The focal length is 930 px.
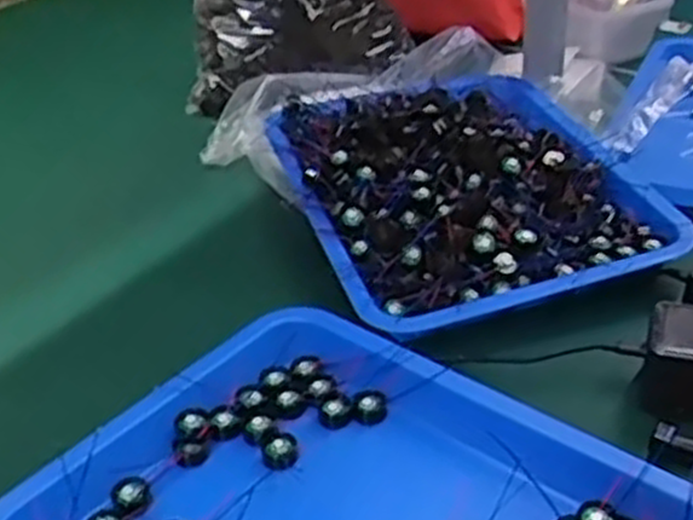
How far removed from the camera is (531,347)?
0.619 meters

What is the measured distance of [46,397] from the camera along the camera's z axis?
2.170ft

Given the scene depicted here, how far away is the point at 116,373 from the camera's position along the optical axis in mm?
673

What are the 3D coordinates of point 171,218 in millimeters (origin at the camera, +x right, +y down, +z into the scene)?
(-160, -38, 857)

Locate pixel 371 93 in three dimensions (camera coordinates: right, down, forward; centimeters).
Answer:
(2.4, -15.5, 86.9)

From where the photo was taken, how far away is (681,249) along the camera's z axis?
66.5 cm

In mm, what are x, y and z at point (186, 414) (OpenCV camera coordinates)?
(-96, 93, 565)

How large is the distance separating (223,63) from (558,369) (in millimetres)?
517

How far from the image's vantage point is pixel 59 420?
0.662m

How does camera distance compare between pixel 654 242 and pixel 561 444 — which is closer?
pixel 561 444

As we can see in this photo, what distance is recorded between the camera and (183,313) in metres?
0.678

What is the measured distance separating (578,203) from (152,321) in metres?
0.331

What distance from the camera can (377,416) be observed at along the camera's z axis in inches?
22.64

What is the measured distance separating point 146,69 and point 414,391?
81.9 centimetres

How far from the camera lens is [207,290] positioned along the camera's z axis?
0.685 metres

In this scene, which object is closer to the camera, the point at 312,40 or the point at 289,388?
the point at 289,388

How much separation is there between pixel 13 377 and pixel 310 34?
458 millimetres

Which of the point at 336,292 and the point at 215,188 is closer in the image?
the point at 336,292

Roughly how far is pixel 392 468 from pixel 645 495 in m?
0.144

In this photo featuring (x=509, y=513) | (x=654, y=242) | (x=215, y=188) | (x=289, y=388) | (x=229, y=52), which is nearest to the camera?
(x=509, y=513)

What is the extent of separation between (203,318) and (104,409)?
0.095 meters

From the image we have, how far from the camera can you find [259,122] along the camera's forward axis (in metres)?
0.864

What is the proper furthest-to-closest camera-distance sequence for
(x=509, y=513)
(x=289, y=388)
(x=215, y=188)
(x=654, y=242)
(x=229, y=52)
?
1. (x=229, y=52)
2. (x=215, y=188)
3. (x=654, y=242)
4. (x=289, y=388)
5. (x=509, y=513)
